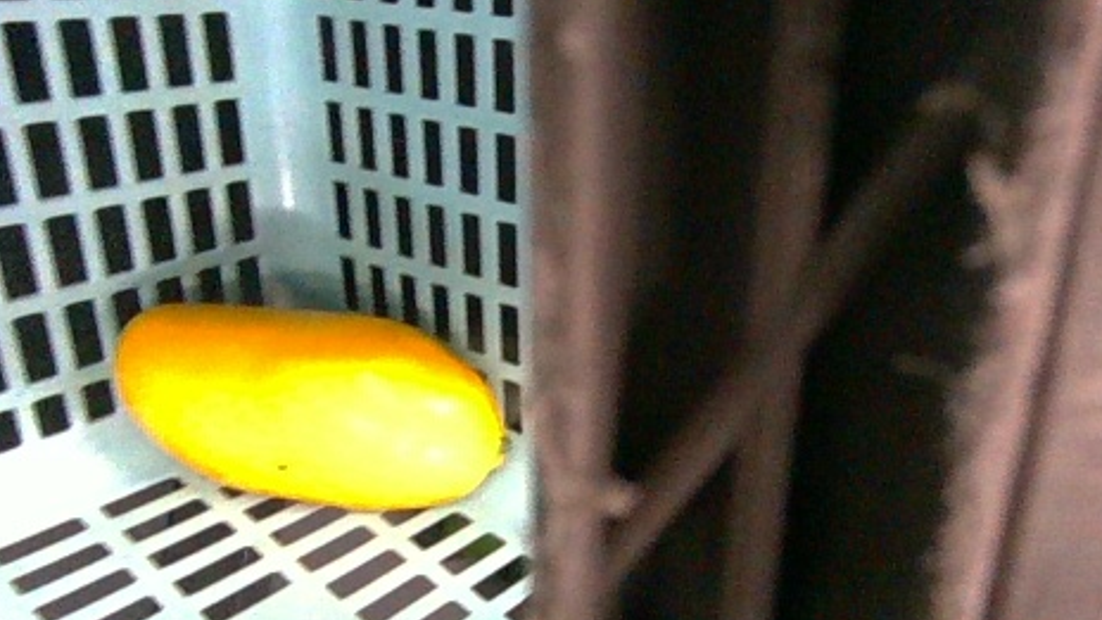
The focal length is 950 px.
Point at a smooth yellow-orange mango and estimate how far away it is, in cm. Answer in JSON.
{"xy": [307, 407], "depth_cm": 26.8}
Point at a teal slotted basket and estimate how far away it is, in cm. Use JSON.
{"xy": [79, 3], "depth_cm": 25.4}
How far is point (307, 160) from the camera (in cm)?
31.1
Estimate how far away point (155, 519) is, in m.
0.285
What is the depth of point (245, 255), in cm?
31.6
